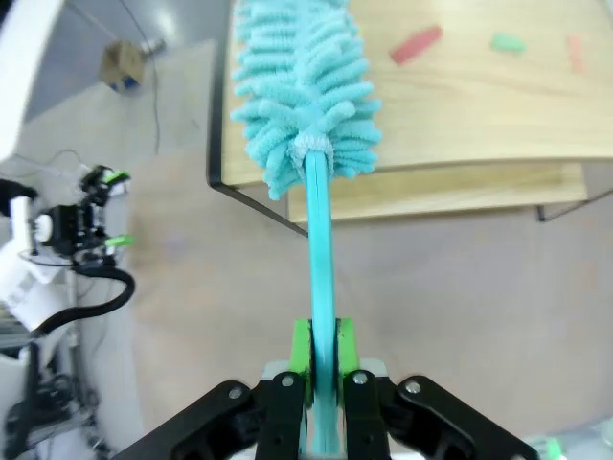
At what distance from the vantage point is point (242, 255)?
0.61 m

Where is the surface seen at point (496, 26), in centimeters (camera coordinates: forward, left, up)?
(21.8, -15.9, 17.5)

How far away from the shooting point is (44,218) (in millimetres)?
411

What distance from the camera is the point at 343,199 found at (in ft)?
1.36

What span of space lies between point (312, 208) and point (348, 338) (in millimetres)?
56

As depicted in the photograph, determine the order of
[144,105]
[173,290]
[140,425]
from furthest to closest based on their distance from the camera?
1. [144,105]
2. [140,425]
3. [173,290]

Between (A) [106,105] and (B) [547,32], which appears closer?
(B) [547,32]

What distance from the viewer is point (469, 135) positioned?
21.5 centimetres

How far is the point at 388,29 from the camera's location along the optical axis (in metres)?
0.24

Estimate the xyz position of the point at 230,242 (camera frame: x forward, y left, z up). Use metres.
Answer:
(0.614, 0.135, -0.010)

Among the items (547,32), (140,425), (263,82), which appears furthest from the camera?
(140,425)

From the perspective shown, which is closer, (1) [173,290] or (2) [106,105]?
(1) [173,290]

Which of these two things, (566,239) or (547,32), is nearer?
(547,32)

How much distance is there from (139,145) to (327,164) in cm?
195.4

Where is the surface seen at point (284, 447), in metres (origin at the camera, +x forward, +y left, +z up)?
(0.079, 0.005, -0.055)

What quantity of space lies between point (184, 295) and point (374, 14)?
561 mm

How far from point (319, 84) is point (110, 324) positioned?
1950 mm

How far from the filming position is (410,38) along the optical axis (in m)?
0.23

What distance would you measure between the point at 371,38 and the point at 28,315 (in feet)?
2.03

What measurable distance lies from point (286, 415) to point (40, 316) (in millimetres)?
563

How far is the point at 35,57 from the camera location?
905mm

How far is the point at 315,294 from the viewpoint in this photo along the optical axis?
14.1 centimetres

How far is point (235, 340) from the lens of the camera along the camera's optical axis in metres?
0.59
